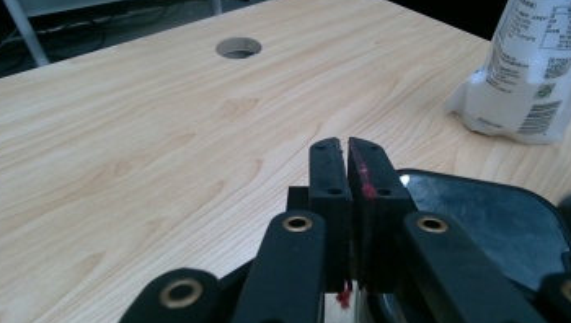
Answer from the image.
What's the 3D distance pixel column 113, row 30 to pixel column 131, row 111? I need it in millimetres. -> 1449 millimetres
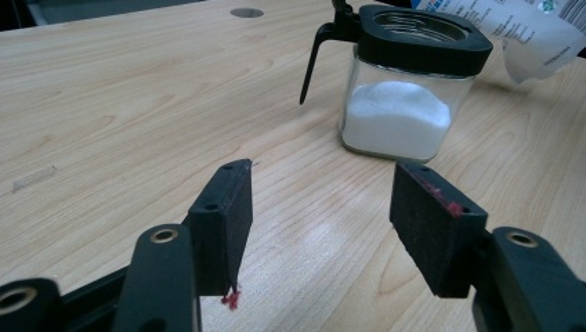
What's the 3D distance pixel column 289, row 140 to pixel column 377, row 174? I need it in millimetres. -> 68 millimetres
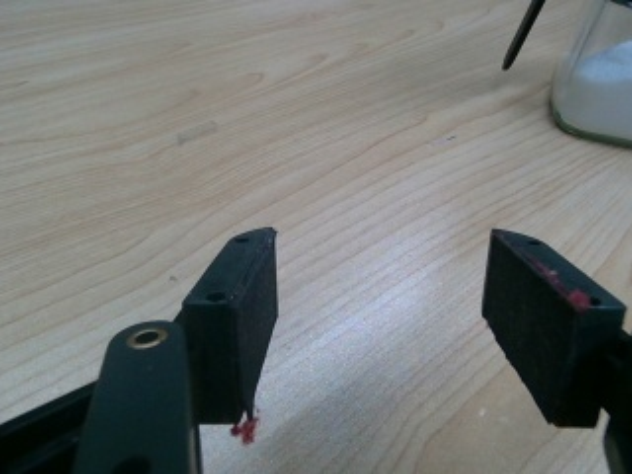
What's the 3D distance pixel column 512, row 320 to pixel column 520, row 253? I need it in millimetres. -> 14 millimetres
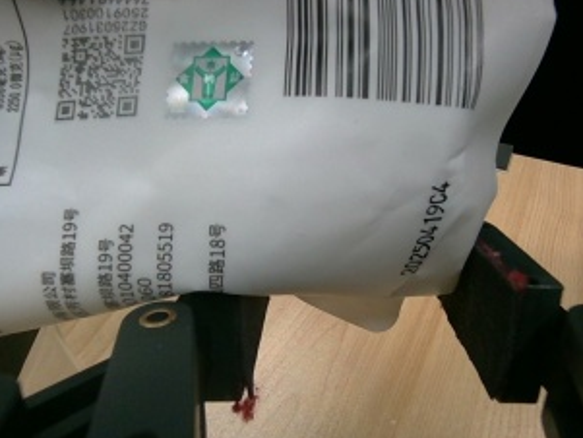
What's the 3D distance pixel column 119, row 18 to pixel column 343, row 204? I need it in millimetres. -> 43 millimetres
